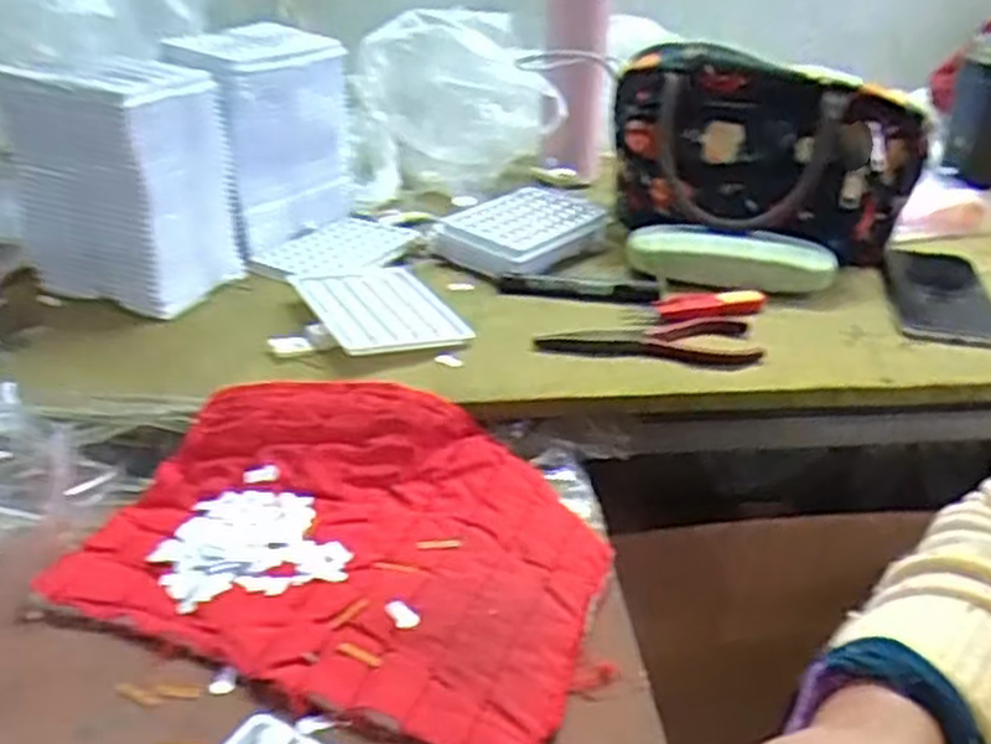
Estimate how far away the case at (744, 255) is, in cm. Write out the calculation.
Edge pixels: (625, 248), (839, 270)
True size across the line of sight ≈ 17.1 cm
Size in pixels = √((839 − 625)² + (270 − 248)²) = 215 px
Focal length ≈ 890 px
Distance = focal length × true size ÷ size in pixels = 890 × 17.1 ÷ 215 = 70.8 cm
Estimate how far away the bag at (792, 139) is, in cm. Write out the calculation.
Edge pixels: (613, 109), (929, 158)
True size across the line of sight ≈ 26.5 cm
Size in pixels = √((929 − 613)² + (158 − 109)²) = 320 px
Distance = focal length × true size ÷ size in pixels = 890 × 26.5 ÷ 320 = 73.7 cm
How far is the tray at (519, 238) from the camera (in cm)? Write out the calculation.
Edge pixels: (447, 261), (597, 204)
True size across the line of sight ≈ 13.8 cm
Size in pixels = √((597 − 447)² + (261 − 204)²) = 160 px
Distance = focal length × true size ÷ size in pixels = 890 × 13.8 ÷ 160 = 76.8 cm
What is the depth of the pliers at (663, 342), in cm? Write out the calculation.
Edge pixels: (534, 348), (761, 348)
True size across the line of sight ≈ 15.9 cm
Size in pixels = 761 − 534 = 227 px
Distance = focal length × true size ÷ size in pixels = 890 × 15.9 ÷ 227 = 62.3 cm
